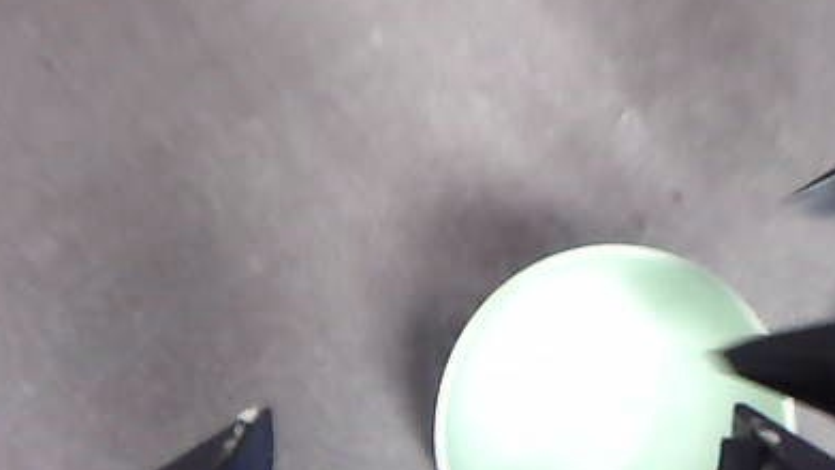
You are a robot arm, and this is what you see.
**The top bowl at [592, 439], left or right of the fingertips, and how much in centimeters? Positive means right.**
+4.2

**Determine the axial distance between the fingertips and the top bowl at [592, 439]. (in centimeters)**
26.6

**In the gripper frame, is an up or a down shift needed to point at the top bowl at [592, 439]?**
down

